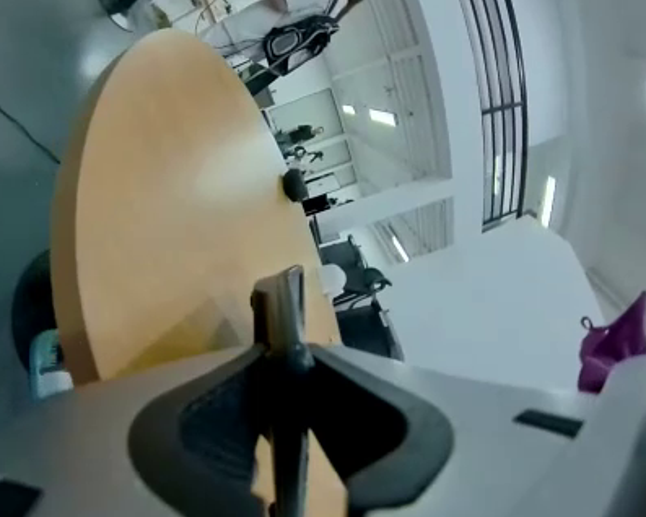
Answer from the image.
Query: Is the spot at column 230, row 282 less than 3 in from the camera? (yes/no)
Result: No
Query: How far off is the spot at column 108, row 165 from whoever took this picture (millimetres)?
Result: 89 mm
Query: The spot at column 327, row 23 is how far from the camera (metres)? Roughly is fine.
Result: 0.94 m
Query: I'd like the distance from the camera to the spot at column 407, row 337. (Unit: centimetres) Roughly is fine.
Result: 240 cm
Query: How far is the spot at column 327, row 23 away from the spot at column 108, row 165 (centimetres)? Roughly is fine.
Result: 145 cm
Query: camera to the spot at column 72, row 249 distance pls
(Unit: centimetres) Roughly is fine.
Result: 7 cm
